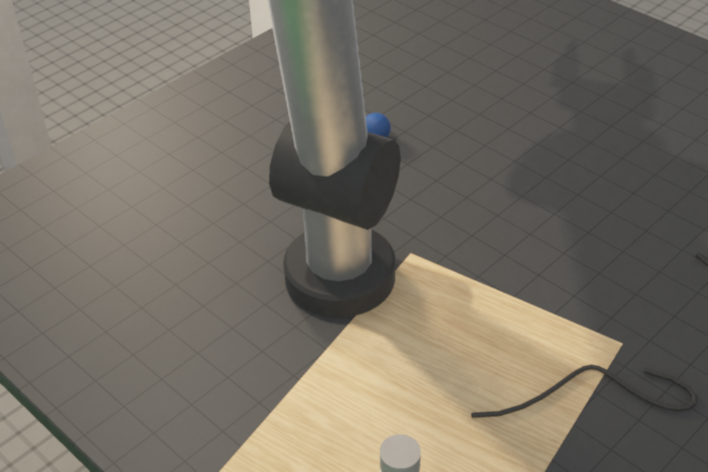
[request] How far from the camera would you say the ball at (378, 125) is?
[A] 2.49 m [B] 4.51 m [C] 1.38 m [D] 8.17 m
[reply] [C] 1.38 m
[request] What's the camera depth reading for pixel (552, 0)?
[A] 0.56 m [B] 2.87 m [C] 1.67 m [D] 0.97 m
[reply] [C] 1.67 m
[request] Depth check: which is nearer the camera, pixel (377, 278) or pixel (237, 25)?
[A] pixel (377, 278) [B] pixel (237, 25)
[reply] [A] pixel (377, 278)
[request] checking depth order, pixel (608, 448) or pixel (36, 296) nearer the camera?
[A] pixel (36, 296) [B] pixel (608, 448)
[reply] [B] pixel (608, 448)
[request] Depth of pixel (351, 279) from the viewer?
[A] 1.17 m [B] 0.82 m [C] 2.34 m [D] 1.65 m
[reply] [A] 1.17 m
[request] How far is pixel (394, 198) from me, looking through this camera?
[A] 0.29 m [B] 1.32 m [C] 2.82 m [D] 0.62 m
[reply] [B] 1.32 m
